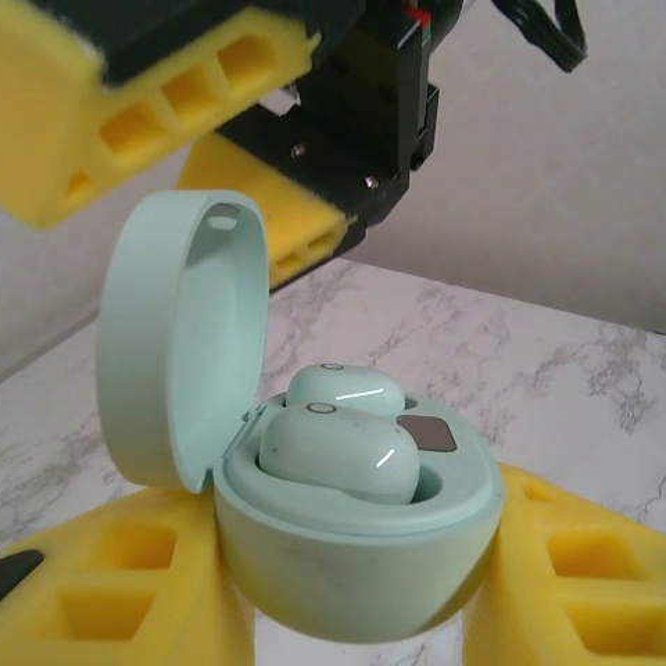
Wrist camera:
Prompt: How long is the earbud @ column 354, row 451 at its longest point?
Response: 2.0 cm

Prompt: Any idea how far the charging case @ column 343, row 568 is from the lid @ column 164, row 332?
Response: 3.1 cm

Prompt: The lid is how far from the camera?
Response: 5.3 cm

